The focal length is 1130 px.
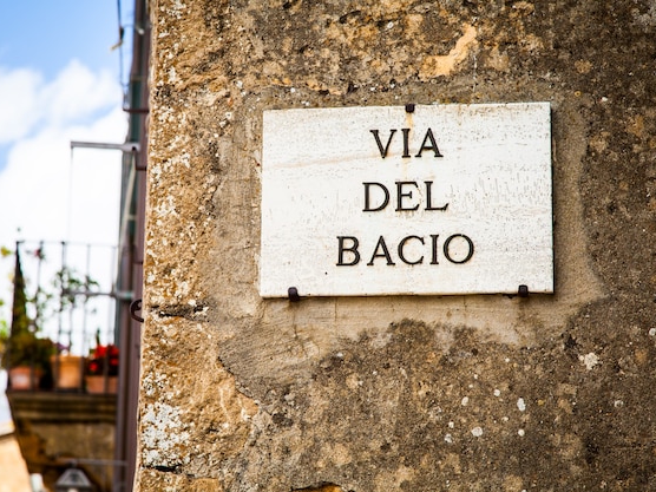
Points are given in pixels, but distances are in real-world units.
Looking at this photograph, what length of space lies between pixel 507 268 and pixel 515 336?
0.17m

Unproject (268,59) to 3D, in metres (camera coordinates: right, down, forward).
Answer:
(-0.16, -0.50, 3.05)

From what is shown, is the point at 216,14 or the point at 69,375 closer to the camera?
the point at 216,14

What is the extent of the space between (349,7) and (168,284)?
894 mm

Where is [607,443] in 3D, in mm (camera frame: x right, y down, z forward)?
(675, 477, 2735)

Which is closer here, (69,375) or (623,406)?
(623,406)

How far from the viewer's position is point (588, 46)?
294cm

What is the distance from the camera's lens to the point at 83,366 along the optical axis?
28.4ft

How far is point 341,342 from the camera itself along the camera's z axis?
2.88 m

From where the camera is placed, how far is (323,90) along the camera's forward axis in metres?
3.01

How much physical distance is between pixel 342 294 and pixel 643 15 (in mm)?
1074

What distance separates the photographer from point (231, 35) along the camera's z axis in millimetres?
3078

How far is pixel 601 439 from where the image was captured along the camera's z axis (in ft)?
8.98

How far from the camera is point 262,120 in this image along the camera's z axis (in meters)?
3.00

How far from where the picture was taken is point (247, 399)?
2.87 metres

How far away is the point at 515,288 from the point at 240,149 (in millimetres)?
809

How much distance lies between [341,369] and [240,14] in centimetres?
101

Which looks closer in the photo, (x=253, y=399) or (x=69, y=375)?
(x=253, y=399)

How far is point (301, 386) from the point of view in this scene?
9.39 feet

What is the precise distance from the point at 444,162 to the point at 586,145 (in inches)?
14.4

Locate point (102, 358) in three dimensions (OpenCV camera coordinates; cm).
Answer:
(-174, 86, 866)
